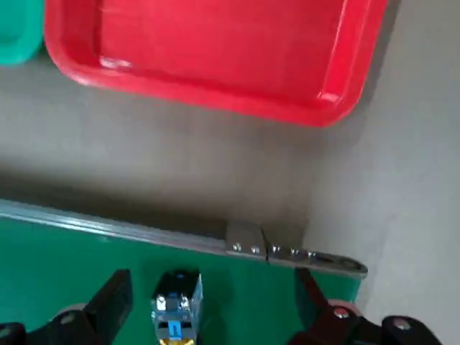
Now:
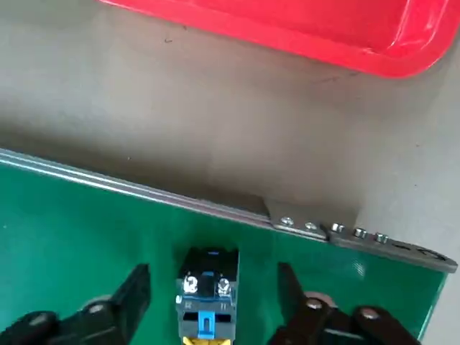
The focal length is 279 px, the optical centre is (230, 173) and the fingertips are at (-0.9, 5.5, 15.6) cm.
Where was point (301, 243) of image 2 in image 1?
[247, 264]
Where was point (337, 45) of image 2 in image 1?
[273, 105]
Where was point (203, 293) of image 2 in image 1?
[170, 308]
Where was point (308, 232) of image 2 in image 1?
[252, 255]
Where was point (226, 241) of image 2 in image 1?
[191, 265]
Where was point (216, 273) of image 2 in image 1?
[178, 293]
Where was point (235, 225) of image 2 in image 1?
[196, 253]
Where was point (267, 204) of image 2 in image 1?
[227, 230]
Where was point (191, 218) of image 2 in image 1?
[162, 250]
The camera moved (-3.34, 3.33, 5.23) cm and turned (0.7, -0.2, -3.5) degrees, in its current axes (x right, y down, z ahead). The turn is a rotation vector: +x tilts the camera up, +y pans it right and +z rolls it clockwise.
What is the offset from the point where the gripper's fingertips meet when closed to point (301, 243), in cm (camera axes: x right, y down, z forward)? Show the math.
Match in image 1: (247, 264)
Lens distortion: small
With the camera's turn undone = (247, 264) rotated by (-0.7, 0.2, 3.5) degrees = (242, 269)
Disparity in x = 242 - 301 = -59 px
Pixels from centre = 242 - 230 = 12 px
Depth = (focal length * move right - pixels from centre * move ahead) / disparity = (279 * (-3.34) - 12 * 5.23) / (-59) = (-931.86 - 62.76) / (-59) = -994.62 / (-59) = 16.9 cm
Right of the camera = (x - centre x) * depth / focal length = (301 - 230) * 16.9 / 279 = 4.3 cm
Down from the camera = (y - centre y) * depth / focal length = (243 - 173) * 16.9 / 279 = 4.2 cm
From the fingertips = (right, down, depth) - fingertips = (4.3, 4.2, 16.9) - (-0.9, 5.5, 15.6) = (5.2, -1.3, 1.3) cm
Between the fingers? no
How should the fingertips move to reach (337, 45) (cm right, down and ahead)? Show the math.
Match in image 1: (273, 105)
Lens distortion: small
With the camera's turn undone = (273, 105) rotated by (-0.7, 0.2, 3.5) degrees = (278, 111)
Disparity in y = 111 - 45 = 66 px
Pixels from centre = 111 - 173 = -62 px
Depth = (focal length * move down - pixels from centre * move ahead) / disparity = (279 * 3.33 - (-62) * 5.23) / 66 = (929.07 - (-324.26)) / 66 = 1253.33 / 66 = 19.0 cm
Right of the camera = (x - centre x) * depth / focal length = (337 - 230) * 19.0 / 279 = 7.3 cm
Down from the camera = (y - centre y) * depth / focal length = (45 - 173) * 19.0 / 279 = -8.7 cm
From the fingertips = (right, down, depth) - fingertips = (7.3, -8.7, 19.0) - (-0.9, 5.5, 15.6) = (8.2, -14.2, 3.4) cm
Between the fingers? no
